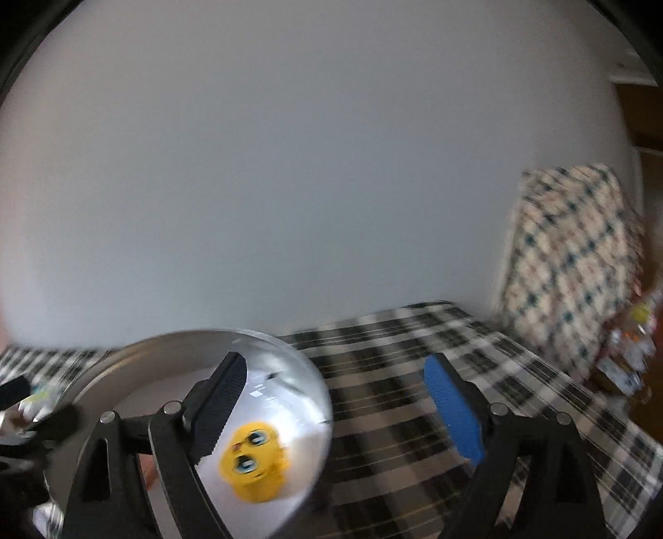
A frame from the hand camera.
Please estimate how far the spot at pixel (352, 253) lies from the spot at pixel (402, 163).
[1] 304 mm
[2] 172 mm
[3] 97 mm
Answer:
2
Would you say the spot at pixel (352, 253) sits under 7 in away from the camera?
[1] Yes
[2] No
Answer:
2
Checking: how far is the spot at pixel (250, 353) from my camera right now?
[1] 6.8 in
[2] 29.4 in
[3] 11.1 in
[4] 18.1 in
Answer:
3
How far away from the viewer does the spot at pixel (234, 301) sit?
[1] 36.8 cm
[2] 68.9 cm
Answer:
1
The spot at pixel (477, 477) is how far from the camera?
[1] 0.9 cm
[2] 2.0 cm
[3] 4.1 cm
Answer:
3
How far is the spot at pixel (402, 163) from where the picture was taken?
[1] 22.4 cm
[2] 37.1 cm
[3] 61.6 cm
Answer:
2
